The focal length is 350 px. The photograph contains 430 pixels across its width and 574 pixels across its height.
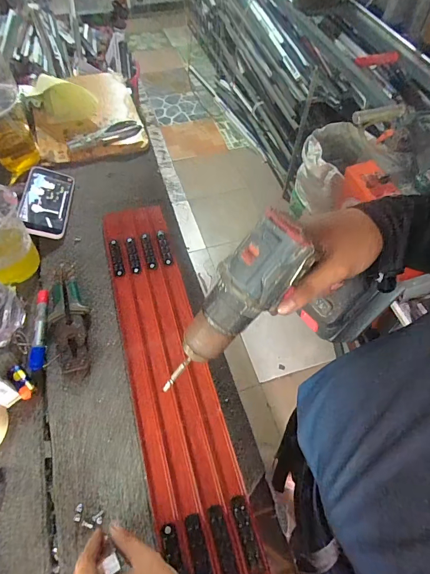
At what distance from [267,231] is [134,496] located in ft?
1.19

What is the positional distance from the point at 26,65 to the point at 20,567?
2228 millimetres

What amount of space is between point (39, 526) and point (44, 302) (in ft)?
0.99

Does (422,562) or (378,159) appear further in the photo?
(378,159)

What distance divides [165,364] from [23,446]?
20.9 cm

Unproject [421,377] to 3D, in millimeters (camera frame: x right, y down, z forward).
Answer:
(152, 67, 260)

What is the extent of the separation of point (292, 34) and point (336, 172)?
90.3 centimetres

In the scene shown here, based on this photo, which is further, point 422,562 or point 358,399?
point 358,399

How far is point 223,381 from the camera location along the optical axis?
0.51m

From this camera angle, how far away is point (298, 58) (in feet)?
5.84

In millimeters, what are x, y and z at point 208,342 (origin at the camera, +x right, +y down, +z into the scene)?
(-6, 52, 327)

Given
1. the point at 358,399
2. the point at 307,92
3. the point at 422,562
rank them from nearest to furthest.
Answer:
the point at 422,562, the point at 358,399, the point at 307,92

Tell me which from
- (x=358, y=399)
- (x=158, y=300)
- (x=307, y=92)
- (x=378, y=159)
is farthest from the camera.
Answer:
(x=307, y=92)

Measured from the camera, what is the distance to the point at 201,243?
6.427 feet

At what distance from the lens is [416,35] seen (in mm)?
1646

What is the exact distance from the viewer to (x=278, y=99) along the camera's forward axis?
6.533 ft

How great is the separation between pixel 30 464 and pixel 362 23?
7.529ft

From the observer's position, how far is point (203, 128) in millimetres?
2565

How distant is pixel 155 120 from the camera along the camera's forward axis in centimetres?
253.4

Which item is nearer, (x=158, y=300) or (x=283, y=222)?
(x=283, y=222)

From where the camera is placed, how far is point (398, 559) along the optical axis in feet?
0.84

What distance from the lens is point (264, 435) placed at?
144.0 centimetres

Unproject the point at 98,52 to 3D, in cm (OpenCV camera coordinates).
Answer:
(-67.6, -135.3, 203.8)
